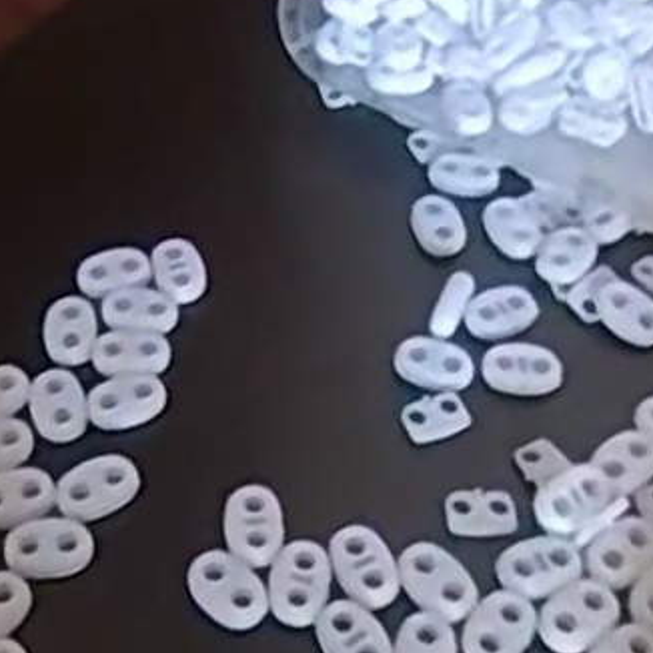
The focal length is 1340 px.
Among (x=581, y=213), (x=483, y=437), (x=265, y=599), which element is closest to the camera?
(x=265, y=599)

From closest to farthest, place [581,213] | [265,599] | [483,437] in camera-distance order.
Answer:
1. [265,599]
2. [483,437]
3. [581,213]

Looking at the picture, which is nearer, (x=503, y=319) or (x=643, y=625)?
(x=643, y=625)

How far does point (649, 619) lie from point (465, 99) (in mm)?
171

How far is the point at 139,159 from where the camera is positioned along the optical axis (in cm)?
63.5

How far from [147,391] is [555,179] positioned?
153 millimetres

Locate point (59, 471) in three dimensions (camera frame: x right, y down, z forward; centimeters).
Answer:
(-7.3, 4.0, 36.8)

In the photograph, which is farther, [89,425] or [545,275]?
[545,275]

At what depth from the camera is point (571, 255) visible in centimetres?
42.0

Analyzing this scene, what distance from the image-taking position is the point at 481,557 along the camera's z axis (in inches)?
14.35

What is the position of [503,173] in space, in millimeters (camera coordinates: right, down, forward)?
(58, -50, 442)

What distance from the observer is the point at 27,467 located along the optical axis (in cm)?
36.5

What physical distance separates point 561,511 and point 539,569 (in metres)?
0.017

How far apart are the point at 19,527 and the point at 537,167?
0.665ft

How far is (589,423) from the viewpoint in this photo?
1.286 feet

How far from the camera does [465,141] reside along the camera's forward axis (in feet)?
1.460

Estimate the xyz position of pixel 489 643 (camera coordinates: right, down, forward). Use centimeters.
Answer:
(4.1, 7.9, 34.8)

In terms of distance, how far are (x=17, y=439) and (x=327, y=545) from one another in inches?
3.54

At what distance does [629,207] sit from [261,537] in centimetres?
16.4

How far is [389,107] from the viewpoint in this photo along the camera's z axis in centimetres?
44.9

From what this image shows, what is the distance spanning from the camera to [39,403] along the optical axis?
37.9cm

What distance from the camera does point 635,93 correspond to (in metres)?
0.442
